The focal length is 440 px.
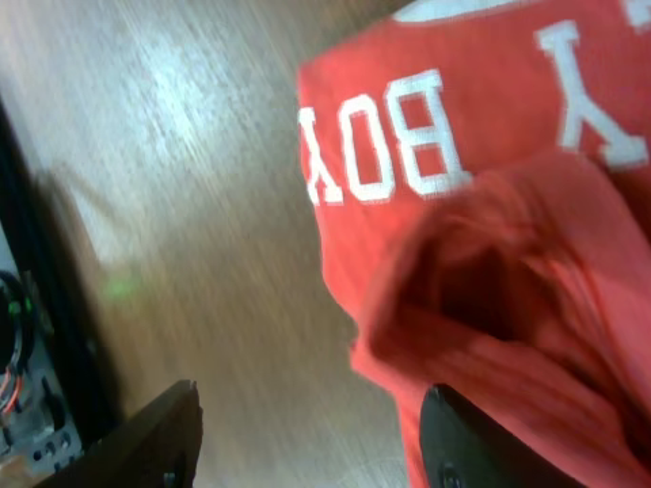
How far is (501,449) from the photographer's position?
0.065m

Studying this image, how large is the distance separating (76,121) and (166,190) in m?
0.095

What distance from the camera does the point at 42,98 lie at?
30.2 centimetres

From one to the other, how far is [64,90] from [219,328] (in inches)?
7.82

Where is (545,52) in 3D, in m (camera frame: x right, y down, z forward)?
(0.061, -0.053, 0.124)

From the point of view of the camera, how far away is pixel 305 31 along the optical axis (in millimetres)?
208

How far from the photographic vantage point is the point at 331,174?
16.0cm

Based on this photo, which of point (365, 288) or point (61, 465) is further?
point (61, 465)

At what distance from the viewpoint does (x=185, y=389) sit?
86 millimetres

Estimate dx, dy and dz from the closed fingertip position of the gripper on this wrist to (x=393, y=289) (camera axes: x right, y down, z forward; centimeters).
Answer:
(2.5, -2.0, 4.3)

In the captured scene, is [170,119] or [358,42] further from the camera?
[170,119]

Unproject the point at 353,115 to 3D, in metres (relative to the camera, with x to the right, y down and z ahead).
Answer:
(0.010, -0.046, 0.157)

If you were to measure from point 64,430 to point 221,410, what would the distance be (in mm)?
113

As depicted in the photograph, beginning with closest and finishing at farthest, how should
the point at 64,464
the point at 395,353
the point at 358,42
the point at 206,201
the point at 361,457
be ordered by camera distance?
the point at 395,353, the point at 358,42, the point at 361,457, the point at 206,201, the point at 64,464

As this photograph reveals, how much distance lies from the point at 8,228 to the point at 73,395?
0.403ft

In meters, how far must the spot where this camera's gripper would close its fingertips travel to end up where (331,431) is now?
0.133

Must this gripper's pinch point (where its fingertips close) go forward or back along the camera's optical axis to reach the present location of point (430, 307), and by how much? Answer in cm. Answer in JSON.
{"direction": "forward", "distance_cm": 4.8}

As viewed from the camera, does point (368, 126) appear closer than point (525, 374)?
No

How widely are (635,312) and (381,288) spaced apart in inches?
2.61

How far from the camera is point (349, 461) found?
21.2cm

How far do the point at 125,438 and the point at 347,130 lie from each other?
0.122 m

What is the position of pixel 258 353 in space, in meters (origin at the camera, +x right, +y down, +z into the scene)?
(-0.036, 0.058, 0.232)

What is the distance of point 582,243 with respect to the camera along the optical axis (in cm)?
11.7

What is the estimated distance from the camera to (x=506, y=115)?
0.429ft

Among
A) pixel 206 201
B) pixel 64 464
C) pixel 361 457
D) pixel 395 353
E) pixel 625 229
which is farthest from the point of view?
pixel 64 464

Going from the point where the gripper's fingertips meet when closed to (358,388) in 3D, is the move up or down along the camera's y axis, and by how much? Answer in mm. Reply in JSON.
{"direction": "down", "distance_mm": 33}

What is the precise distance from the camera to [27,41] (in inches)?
12.07
